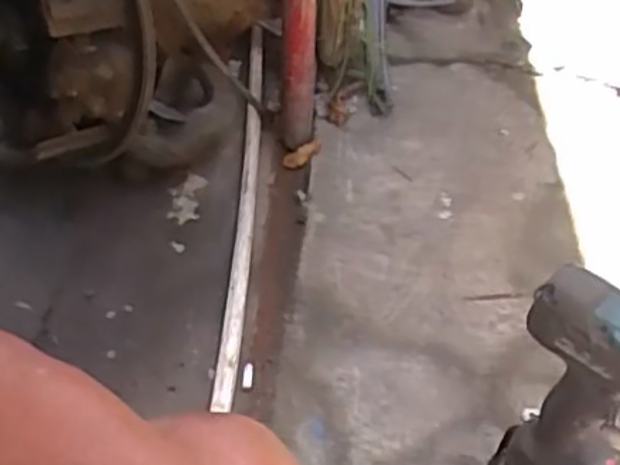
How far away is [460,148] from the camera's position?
107.1cm

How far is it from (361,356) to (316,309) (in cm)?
7.6

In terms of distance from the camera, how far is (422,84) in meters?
1.155

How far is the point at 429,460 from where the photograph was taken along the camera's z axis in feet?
2.425

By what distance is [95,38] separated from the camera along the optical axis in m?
0.820

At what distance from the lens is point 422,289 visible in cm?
90.4

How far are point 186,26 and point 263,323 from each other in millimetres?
355

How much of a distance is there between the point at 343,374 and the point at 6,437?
52.7 cm

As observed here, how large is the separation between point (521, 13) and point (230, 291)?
745mm

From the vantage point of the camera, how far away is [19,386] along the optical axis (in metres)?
0.328

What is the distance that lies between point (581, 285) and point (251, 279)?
41.8 cm

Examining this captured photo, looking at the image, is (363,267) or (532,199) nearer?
(363,267)

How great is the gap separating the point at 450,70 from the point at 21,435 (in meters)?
0.978

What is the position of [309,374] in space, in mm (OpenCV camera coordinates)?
(-1, 145, 816)

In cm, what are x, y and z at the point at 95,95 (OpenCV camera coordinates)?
(-23.0, -14.6, 86.4)

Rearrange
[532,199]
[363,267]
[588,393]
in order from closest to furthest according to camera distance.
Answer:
[588,393]
[363,267]
[532,199]

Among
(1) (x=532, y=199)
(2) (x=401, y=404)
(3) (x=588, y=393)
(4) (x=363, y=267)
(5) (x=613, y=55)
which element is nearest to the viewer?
(3) (x=588, y=393)

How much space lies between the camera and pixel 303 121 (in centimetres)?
106.3

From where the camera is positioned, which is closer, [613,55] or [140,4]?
[140,4]

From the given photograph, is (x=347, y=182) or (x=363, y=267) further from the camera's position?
(x=347, y=182)

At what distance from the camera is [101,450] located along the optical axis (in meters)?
0.315

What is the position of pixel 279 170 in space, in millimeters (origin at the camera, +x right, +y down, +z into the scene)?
(-39, -78, 1038)

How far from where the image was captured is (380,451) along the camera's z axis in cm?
75.0
